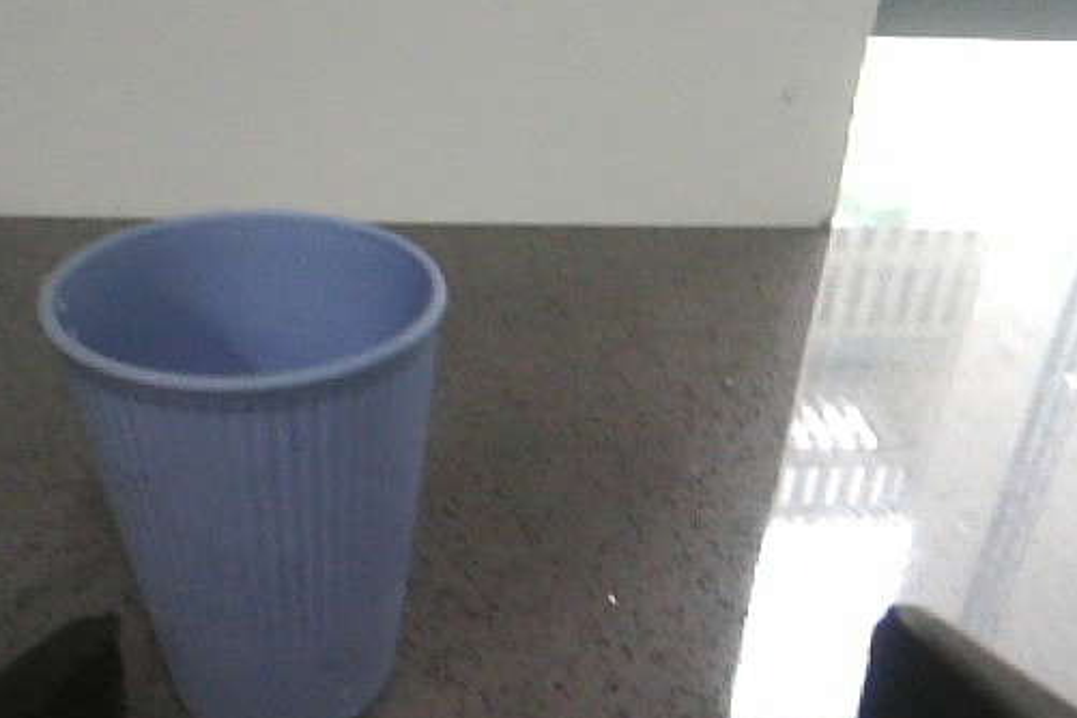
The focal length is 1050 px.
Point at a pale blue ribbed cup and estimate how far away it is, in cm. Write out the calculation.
Pixel: (248, 349)
Edge pixels: (211, 216), (383, 686)
Size in pixels = sqrt((383 - 211)^2 + (686 - 216)^2) = 500 px
Real size: about 12.5 cm
Depth = focal length * real size / size in pixels = 1050 * 12.5 / 500 = 26.2 cm
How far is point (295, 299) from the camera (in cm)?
26.6
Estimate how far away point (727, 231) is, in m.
0.548
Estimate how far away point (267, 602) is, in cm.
22.6
